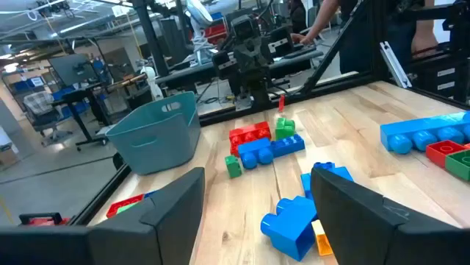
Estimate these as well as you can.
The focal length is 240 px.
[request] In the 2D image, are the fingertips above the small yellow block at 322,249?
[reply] Yes.
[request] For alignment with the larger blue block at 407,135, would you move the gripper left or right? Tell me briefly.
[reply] I'd say right.
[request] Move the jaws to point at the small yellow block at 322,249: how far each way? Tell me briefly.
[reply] Adjust 8.0 cm right and 14.6 cm down.
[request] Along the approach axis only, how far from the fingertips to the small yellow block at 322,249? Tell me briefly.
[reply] 9.9 cm from the fingertips.
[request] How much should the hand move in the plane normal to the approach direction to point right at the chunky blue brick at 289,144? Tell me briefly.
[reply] Move 9.1 cm right and 12.2 cm down.
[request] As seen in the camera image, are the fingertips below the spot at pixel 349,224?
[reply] No.
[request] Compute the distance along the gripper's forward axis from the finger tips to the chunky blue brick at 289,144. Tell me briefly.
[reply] About 33.5 cm.
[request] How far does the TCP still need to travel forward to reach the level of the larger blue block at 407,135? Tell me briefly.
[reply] Roughly 25.0 cm ahead of the tips.
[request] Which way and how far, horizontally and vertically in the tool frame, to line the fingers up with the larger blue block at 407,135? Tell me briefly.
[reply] Move the gripper 25.4 cm right and 7.1 cm down.
